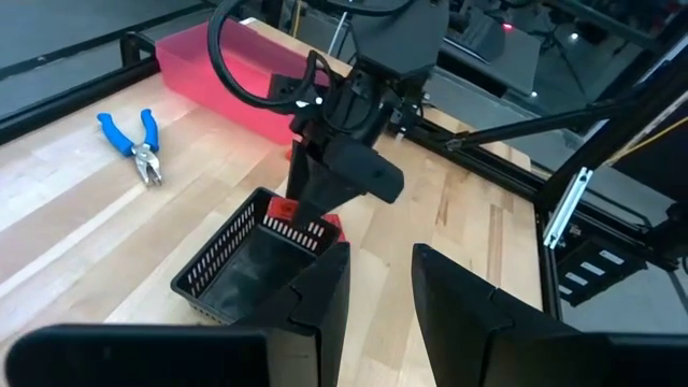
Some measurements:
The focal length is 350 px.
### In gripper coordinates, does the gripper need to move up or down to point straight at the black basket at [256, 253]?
down

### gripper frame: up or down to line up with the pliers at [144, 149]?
down

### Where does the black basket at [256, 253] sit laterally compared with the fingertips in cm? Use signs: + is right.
-12.1

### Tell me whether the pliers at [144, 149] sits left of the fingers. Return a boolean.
True

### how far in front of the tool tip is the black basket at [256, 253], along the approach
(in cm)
27.6

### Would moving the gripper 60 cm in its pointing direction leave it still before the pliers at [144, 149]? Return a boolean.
False

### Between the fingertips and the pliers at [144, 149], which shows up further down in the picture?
The fingertips

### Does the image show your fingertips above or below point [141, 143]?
Below

